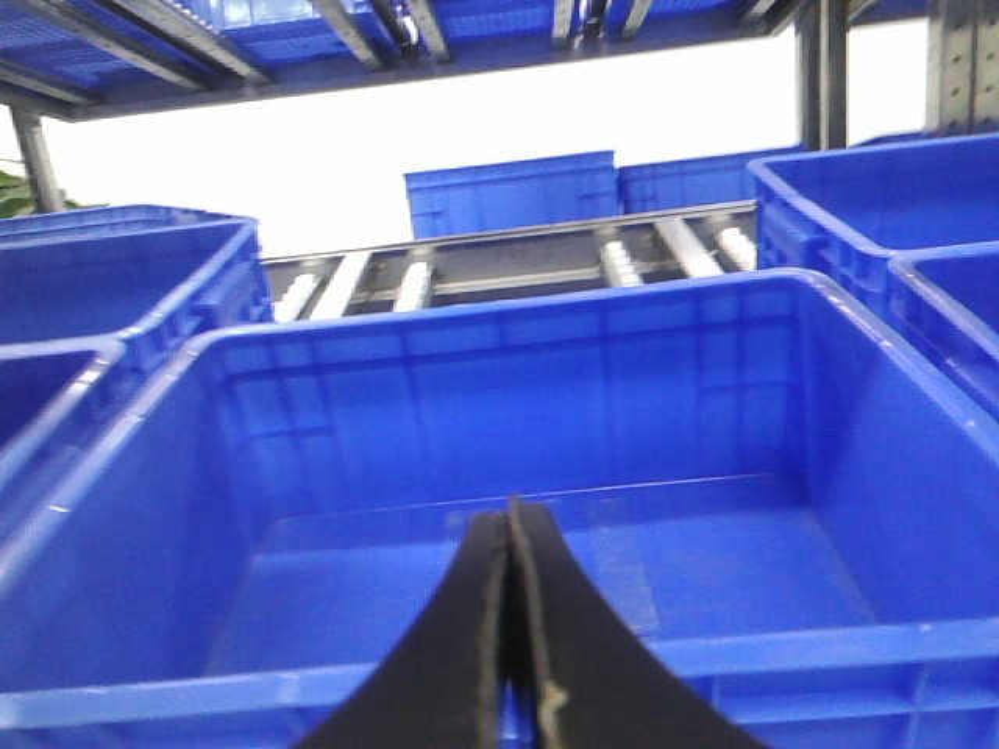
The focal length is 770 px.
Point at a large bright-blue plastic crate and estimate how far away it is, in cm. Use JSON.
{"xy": [903, 214], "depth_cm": 83.6}
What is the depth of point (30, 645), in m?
0.324
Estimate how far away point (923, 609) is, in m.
0.387
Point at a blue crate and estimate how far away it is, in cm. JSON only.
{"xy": [564, 188], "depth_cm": 154.9}
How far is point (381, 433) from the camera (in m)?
0.565
